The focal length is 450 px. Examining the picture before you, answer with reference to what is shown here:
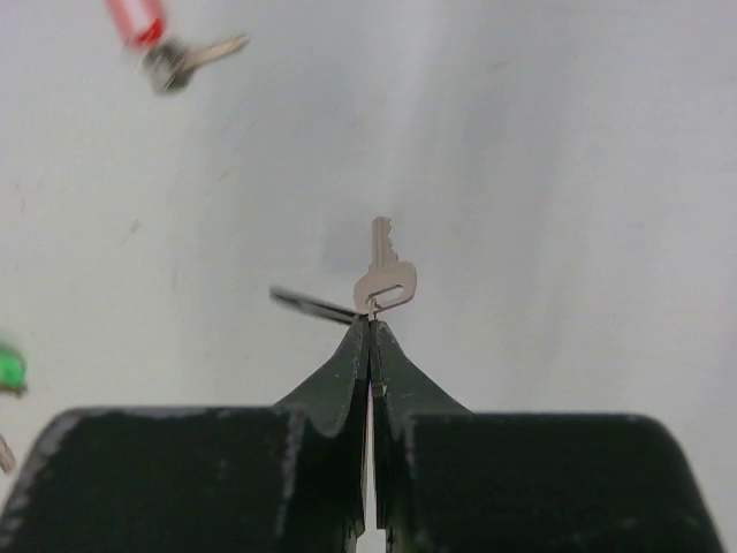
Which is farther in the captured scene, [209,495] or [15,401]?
[15,401]

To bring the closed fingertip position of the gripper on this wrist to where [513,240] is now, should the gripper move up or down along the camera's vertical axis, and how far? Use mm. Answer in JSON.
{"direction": "up", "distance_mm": 37}

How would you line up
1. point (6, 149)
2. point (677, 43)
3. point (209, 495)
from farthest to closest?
point (6, 149) → point (677, 43) → point (209, 495)

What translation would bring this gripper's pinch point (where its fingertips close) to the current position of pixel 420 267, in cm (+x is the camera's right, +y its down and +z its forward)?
(2.6, -2.3, 8.9)

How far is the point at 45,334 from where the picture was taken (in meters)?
0.252

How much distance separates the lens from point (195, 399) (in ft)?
0.831

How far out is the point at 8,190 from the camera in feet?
0.800

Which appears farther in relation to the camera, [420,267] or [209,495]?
[420,267]

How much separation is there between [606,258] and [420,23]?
0.153 metres

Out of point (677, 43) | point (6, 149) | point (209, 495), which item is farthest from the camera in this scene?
point (6, 149)

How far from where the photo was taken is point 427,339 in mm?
243

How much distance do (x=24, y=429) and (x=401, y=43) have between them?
30.2cm

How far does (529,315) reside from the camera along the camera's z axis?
0.783ft

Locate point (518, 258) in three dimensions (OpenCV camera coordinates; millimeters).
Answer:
(76, -11, 236)

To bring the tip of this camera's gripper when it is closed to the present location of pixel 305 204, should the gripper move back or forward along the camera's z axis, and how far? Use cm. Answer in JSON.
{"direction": "forward", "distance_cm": 8.8}

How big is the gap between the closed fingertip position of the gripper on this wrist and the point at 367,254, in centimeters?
9.5

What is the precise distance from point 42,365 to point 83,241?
77mm

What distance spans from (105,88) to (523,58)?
0.218m

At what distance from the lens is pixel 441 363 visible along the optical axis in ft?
0.801

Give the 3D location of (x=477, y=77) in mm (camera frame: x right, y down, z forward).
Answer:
(52, -102, 226)

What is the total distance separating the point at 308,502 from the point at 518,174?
219 millimetres

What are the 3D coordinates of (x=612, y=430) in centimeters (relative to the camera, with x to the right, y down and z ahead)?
(1.8, 1.1, 3.3)

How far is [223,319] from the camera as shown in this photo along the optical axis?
247mm

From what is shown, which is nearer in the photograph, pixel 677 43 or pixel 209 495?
pixel 209 495

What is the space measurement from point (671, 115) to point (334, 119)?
0.559 ft

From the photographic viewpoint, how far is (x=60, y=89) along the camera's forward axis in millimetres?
237

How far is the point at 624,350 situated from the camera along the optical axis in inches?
9.38
